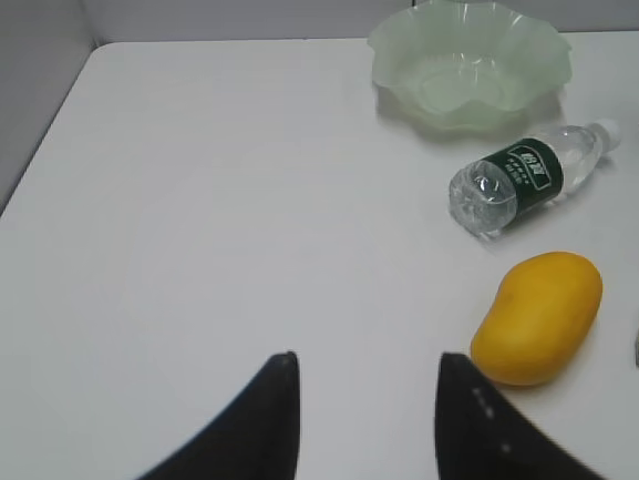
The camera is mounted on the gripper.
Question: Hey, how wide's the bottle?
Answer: ~2.2 in

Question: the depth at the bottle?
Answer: ~17.3 in

